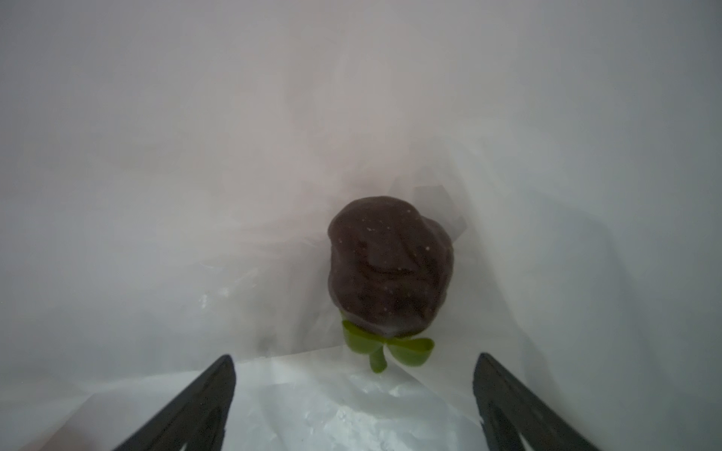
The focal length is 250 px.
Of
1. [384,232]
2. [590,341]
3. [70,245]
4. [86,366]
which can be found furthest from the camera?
[70,245]

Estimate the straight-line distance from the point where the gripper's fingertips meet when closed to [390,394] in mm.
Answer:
53

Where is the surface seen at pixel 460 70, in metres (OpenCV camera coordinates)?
(0.070, -0.095, 0.168)

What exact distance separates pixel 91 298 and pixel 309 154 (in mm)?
170

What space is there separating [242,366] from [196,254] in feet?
0.235

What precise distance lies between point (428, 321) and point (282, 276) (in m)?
0.090

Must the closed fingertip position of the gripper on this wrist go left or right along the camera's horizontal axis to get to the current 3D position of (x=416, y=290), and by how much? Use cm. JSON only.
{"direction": "right", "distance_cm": 2.5}

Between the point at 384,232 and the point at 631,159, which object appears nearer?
the point at 384,232

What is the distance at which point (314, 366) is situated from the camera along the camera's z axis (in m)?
0.140

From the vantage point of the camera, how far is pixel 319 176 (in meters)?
0.164

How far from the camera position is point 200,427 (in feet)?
0.243

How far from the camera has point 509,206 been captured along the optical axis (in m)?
0.144

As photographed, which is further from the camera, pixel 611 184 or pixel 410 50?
pixel 410 50

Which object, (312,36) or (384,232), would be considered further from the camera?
(312,36)

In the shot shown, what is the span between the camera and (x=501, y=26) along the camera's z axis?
171 mm

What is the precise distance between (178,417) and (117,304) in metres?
0.146

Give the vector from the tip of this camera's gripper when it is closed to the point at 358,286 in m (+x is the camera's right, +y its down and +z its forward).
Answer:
(0.002, -0.026, 0.009)

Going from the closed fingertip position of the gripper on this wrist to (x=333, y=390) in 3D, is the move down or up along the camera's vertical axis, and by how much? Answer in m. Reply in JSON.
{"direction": "down", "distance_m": 0.034}

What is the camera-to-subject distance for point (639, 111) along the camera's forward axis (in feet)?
0.479

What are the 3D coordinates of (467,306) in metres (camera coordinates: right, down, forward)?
(0.060, 0.042, 0.136)

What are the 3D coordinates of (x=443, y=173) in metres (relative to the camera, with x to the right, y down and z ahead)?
(0.054, -0.028, 0.154)

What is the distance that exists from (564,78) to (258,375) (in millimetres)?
248

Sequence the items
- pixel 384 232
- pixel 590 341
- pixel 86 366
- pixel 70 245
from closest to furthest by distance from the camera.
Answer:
pixel 384 232
pixel 590 341
pixel 86 366
pixel 70 245

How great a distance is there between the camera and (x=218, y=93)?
191 millimetres

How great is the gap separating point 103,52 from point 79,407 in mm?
257

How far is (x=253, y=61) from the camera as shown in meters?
0.193

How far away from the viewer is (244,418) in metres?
0.139
